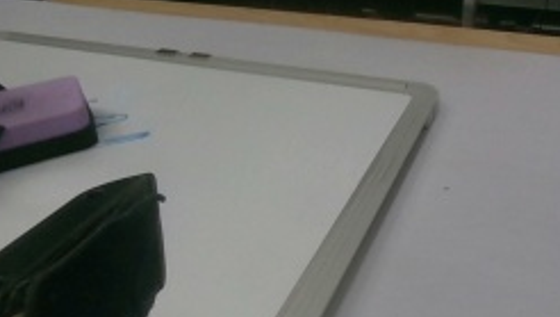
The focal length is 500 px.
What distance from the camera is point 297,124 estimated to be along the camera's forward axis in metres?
0.314

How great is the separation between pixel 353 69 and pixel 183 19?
23.1 centimetres

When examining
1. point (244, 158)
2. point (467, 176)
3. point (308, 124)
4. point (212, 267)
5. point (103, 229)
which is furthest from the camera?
point (308, 124)

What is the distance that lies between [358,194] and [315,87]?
0.127 meters

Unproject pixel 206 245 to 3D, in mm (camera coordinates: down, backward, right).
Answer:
(40, -237, -33)

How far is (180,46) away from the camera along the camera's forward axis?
46.9 centimetres

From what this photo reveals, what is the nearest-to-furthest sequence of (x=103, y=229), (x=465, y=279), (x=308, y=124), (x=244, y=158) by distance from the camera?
(x=103, y=229), (x=465, y=279), (x=244, y=158), (x=308, y=124)

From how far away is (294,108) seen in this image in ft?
1.091

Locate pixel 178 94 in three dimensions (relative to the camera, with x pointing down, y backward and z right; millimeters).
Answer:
(-46, -370, -71)

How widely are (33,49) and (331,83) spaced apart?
28.9cm

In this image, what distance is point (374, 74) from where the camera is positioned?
0.376 metres

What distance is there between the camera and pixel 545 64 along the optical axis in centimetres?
36.0

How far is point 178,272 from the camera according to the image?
22.5 cm

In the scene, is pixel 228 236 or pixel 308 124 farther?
pixel 308 124

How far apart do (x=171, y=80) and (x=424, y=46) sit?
0.685ft

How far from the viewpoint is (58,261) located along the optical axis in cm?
6.5

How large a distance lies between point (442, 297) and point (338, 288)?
1.73 inches

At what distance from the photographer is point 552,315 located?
0.181 metres

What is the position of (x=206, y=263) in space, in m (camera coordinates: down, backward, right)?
(0.047, -0.227, -0.032)

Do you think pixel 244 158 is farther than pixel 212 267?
Yes

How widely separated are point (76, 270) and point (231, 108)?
0.921 feet

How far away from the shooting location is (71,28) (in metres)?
0.551

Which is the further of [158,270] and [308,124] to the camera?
[308,124]
